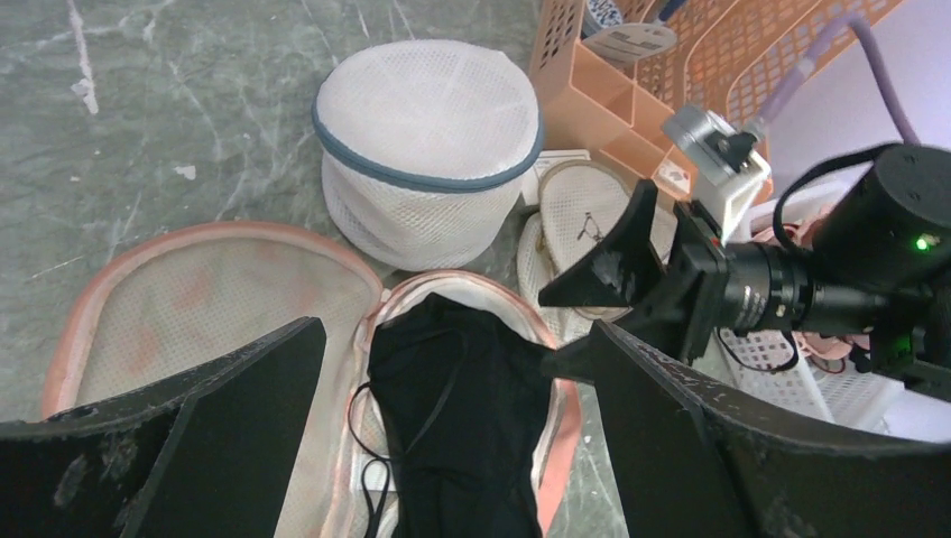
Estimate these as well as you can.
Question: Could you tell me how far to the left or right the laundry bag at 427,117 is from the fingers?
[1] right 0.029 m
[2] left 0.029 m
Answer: [2]

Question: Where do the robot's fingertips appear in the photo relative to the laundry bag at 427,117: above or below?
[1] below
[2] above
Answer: [1]

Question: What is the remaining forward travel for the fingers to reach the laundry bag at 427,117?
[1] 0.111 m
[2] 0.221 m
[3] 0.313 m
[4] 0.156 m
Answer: [2]

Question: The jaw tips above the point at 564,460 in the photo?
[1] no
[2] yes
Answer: [2]

